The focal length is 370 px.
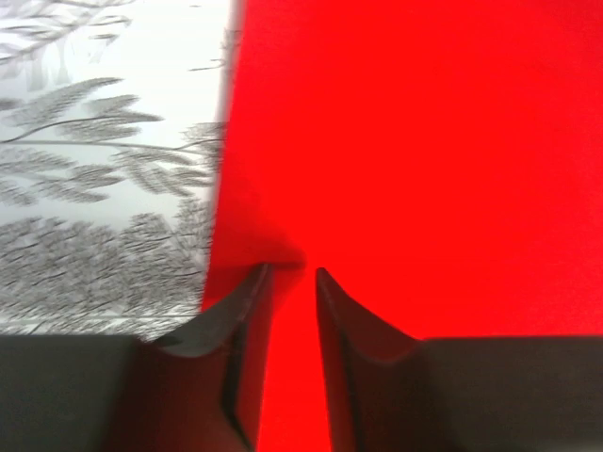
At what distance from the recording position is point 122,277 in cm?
12.8

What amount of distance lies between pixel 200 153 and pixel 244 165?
0.015 meters

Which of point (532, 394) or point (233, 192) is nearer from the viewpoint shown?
point (532, 394)

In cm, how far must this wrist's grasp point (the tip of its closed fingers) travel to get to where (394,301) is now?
6.8

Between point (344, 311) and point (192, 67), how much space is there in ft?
0.256

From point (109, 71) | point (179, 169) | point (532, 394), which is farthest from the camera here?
point (179, 169)

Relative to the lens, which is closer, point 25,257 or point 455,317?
point 25,257

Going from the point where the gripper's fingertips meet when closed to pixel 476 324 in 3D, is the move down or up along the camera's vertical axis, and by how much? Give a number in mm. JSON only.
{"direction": "down", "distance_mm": 40}

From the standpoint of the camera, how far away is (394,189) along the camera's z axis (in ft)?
0.491

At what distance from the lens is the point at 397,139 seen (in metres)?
0.137

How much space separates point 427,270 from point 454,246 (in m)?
0.018

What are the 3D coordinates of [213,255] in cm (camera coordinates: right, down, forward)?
(-3.0, 1.0, 13.8)

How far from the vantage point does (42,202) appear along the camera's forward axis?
105mm

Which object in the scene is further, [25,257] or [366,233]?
[366,233]

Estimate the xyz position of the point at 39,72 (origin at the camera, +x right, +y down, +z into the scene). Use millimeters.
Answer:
(-62, -38, 89)

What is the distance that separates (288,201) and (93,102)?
0.069 meters

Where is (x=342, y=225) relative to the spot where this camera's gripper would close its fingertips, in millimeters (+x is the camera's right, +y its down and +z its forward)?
(21, -20, 2)

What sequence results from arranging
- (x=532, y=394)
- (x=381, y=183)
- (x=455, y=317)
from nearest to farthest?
1. (x=532, y=394)
2. (x=381, y=183)
3. (x=455, y=317)

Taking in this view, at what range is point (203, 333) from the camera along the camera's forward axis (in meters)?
0.081

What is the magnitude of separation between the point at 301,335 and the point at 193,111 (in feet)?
0.383

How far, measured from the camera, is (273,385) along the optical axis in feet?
0.630

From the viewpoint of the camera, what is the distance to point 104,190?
0.110 m

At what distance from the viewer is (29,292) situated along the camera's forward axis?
117mm

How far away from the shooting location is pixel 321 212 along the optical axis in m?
0.144

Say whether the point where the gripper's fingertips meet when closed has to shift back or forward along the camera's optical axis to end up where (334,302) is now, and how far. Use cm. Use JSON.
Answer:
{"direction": "back", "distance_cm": 4.6}

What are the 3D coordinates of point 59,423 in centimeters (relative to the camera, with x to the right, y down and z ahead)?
(-1.9, 1.6, 3.0)

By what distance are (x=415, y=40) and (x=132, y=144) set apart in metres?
0.095
